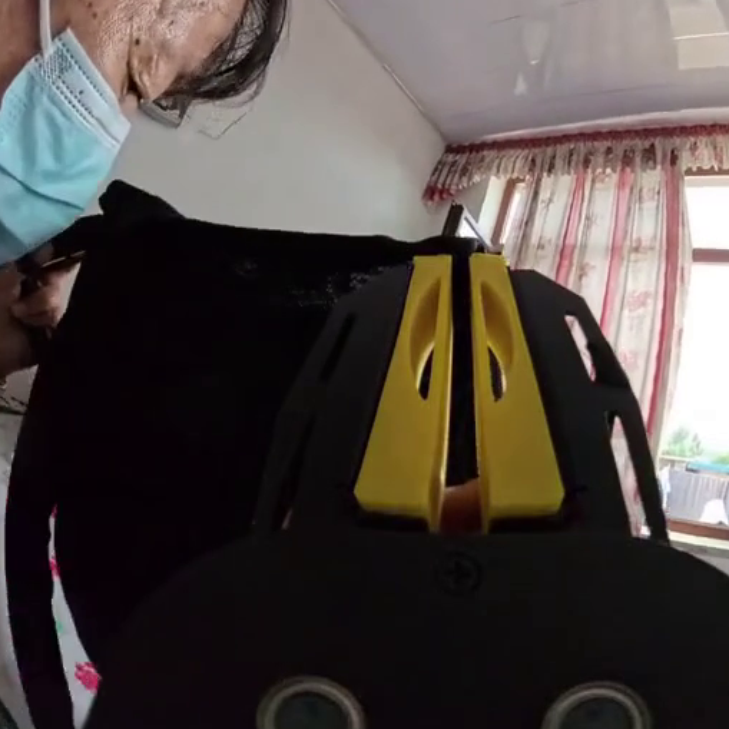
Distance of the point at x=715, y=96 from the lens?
About 123 cm
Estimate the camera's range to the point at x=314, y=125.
About 188 cm
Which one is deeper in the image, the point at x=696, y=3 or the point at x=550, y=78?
The point at x=550, y=78
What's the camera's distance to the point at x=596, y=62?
About 143 cm
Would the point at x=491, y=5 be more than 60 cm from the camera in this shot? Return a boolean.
True
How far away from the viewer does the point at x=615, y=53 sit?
About 132 cm
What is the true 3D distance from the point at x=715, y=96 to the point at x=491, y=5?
About 134 cm
